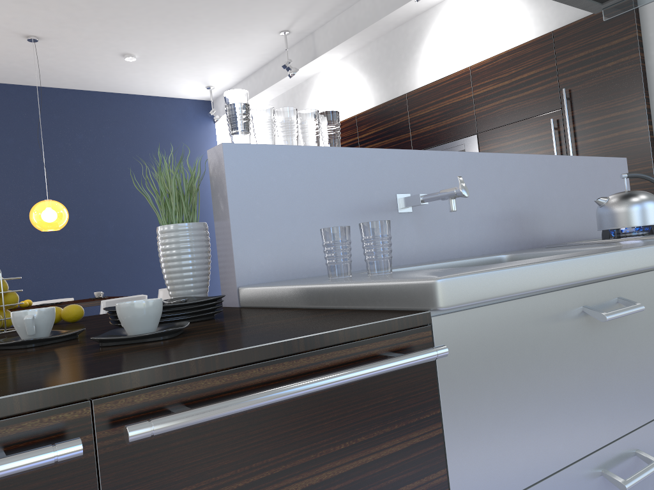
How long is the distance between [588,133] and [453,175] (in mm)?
2596

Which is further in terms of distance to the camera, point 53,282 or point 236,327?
point 53,282

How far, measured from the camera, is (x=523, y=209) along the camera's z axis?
7.51 ft

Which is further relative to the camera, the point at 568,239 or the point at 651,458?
the point at 568,239

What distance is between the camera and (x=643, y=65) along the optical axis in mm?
3829

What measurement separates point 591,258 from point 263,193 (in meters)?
0.85

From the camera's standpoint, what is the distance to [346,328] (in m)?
0.84

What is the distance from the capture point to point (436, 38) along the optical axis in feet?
17.4

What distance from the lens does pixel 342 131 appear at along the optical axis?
6.46 meters

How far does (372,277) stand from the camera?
1156mm

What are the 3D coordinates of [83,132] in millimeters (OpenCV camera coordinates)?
(-3198, -1480, 7434)

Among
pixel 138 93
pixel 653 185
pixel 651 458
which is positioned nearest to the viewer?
pixel 651 458

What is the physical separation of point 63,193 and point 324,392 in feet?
23.9

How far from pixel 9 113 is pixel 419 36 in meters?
5.02

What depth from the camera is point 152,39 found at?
20.1ft

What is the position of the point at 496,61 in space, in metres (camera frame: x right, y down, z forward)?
(1.42, -1.53, 4.73)

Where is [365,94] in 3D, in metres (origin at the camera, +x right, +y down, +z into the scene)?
(0.42, -1.64, 6.19)

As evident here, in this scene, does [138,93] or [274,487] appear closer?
[274,487]

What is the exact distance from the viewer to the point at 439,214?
2001mm

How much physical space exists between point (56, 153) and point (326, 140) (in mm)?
6492

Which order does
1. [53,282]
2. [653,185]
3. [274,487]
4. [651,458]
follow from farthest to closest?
[53,282]
[653,185]
[651,458]
[274,487]

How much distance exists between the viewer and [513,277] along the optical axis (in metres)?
1.05

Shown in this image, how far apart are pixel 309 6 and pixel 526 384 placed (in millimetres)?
5362
